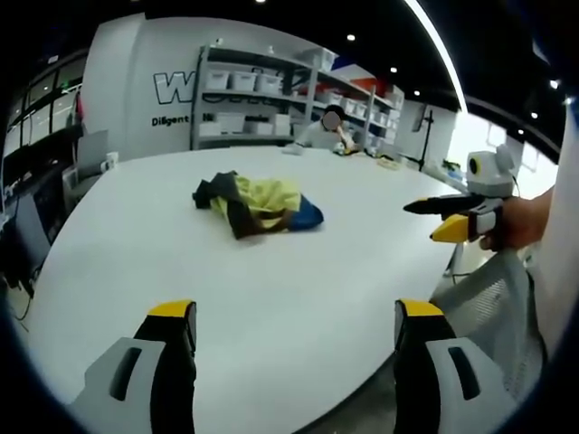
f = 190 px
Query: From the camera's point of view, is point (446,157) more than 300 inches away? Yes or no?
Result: No.
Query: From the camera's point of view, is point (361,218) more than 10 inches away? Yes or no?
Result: Yes.
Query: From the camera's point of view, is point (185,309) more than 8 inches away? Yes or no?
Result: No.
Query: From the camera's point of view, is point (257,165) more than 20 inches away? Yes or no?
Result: Yes.
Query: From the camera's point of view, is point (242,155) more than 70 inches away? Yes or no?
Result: No.
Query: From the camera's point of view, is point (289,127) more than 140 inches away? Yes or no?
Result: No.
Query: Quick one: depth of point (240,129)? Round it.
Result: 90 inches.
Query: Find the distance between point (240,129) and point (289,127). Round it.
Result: 27 inches.
